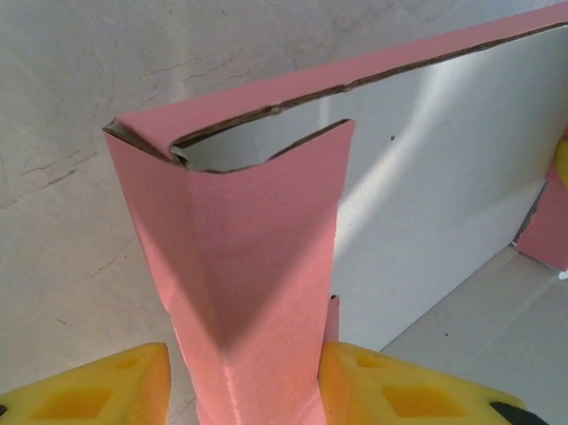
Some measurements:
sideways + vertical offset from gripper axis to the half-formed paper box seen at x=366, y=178 Right: 3.0 cm and up: 3.9 cm.
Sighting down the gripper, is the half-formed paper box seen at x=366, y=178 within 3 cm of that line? No.
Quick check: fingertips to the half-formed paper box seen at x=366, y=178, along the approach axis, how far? 2.3 cm.
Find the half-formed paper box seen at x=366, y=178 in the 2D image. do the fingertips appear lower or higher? Lower.
